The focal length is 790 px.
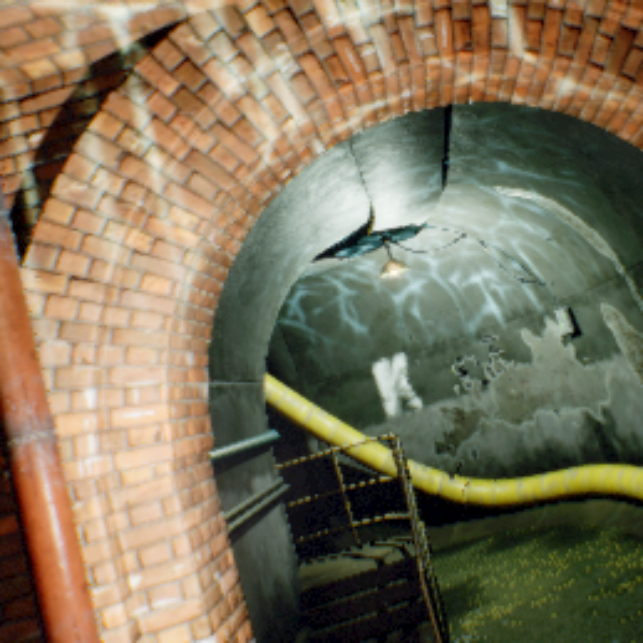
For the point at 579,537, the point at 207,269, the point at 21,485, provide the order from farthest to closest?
1. the point at 579,537
2. the point at 207,269
3. the point at 21,485

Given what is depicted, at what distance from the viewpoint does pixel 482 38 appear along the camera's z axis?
3830 mm

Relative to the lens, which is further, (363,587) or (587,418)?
(587,418)

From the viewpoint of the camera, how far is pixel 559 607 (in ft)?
28.0

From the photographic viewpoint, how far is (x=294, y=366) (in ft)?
45.4

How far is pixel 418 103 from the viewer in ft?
14.5

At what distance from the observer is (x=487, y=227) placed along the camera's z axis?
1068 cm

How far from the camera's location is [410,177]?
26.4 feet

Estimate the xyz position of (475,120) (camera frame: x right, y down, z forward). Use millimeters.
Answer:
(1400, -1812, 6834)

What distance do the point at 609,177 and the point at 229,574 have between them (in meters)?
4.84

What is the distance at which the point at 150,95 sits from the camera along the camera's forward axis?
3.88m

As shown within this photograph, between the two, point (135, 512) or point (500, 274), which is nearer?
point (135, 512)

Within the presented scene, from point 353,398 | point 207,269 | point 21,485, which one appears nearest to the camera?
point 21,485

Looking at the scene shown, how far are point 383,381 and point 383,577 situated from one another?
5255mm

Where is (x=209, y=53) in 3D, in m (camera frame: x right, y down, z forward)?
(-0.51, -1.31, 3.86)

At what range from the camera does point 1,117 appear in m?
4.12

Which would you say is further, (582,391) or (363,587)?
(582,391)

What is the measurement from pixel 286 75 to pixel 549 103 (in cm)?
154

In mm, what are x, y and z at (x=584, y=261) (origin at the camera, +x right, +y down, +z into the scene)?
(3365, -772, 9639)

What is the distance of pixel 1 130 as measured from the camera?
162 inches

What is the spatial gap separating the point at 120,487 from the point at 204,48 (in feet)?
6.93

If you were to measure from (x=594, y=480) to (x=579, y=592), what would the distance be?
2397mm

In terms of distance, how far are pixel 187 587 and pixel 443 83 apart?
2.80 m
